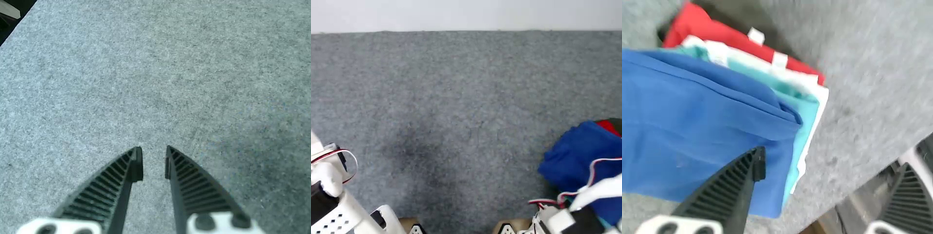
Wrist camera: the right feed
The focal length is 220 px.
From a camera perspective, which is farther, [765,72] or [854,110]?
[854,110]

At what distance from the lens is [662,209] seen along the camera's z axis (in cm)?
27.1

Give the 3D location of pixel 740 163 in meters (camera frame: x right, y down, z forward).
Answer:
(-0.021, 0.023, 0.111)

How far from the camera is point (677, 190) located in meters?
0.20

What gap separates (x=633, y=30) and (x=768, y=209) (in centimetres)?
24.8

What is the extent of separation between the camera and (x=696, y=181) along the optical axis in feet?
0.66

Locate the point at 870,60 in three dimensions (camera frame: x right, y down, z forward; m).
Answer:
(0.119, -0.076, 0.295)

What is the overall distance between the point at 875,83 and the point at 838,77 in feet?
0.17

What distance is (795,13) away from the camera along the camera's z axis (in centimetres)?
27.8

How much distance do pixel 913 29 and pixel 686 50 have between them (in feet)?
0.95

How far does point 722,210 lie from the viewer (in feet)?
0.28

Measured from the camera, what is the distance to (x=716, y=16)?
0.850 ft

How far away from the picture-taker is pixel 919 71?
0.30 metres

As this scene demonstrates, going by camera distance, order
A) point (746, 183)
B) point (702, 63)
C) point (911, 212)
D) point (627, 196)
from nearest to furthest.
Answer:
1. point (911, 212)
2. point (746, 183)
3. point (702, 63)
4. point (627, 196)

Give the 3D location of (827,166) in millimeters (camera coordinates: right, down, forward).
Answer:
(62, 66, 300)

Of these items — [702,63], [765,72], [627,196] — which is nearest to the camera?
[702,63]

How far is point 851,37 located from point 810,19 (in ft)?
0.20

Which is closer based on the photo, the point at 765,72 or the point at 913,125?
the point at 765,72

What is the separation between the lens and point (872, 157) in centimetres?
31.1

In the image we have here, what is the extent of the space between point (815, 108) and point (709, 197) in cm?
12.5

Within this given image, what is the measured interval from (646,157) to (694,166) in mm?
42

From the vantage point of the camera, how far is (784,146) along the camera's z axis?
19.0 cm
